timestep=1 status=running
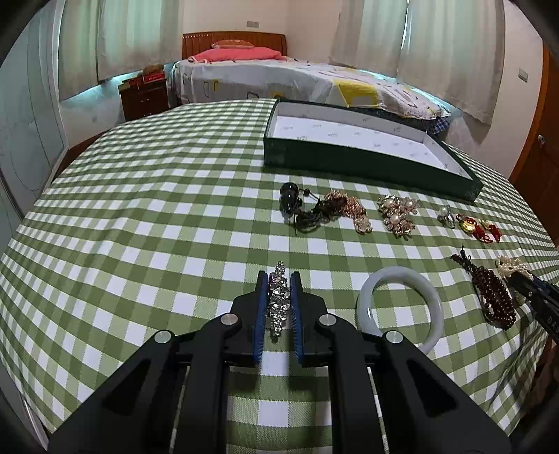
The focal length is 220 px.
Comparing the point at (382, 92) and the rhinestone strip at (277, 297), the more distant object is the point at (382, 92).
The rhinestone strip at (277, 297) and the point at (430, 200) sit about 22.6cm from each other.
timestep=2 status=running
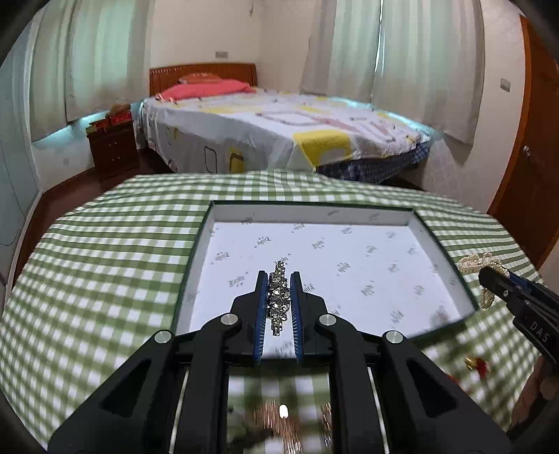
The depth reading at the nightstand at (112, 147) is 137.1cm.
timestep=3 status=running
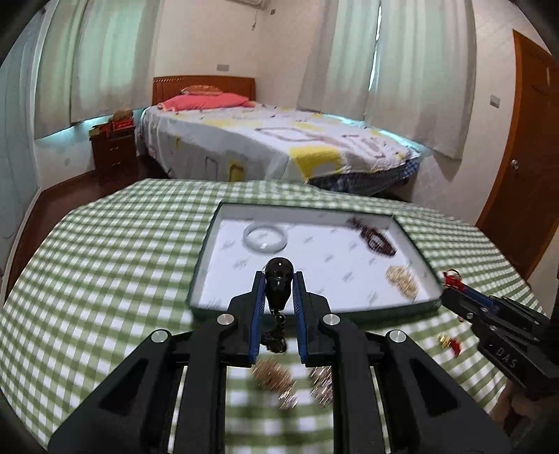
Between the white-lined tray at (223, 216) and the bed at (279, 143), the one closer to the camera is the white-lined tray.
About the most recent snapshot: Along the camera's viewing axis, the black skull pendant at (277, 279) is 11.7cm out.
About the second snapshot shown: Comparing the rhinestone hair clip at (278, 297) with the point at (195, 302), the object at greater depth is the point at (195, 302).
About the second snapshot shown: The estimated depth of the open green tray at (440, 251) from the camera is 24.8cm.
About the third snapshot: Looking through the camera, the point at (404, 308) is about 21.0cm away.
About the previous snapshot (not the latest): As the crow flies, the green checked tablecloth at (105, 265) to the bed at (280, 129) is 48.4cm.
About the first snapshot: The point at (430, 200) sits 21.9cm from the camera.
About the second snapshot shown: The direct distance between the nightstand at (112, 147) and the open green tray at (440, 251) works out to 216.4cm.
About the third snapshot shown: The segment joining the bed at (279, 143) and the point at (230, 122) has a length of 40.5cm.
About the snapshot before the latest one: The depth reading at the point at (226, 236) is 28.5cm.
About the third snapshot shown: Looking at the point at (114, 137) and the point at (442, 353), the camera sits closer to the point at (442, 353).
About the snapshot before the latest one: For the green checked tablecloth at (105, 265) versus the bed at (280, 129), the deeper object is the bed.
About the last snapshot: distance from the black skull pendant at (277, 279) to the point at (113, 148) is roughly 209.9cm
